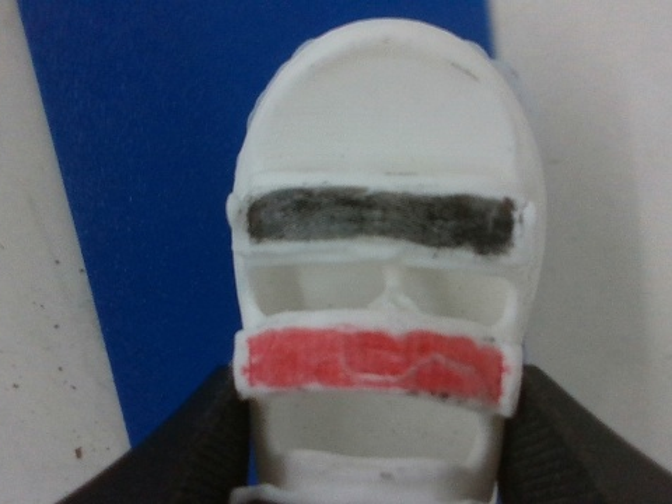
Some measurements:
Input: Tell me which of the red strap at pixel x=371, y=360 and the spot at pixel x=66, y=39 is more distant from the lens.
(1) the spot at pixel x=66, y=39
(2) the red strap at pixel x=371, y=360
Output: (1) the spot at pixel x=66, y=39
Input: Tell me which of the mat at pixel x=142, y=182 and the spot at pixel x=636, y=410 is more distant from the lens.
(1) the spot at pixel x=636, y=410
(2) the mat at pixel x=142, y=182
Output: (1) the spot at pixel x=636, y=410
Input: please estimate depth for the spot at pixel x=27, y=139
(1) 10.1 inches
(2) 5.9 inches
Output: (2) 5.9 inches
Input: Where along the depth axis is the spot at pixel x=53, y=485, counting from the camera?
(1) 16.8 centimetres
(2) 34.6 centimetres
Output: (1) 16.8 centimetres
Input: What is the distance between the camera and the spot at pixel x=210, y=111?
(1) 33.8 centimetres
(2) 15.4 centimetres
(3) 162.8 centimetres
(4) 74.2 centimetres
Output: (2) 15.4 centimetres
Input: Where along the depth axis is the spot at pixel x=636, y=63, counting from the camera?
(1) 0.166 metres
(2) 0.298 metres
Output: (1) 0.166 metres
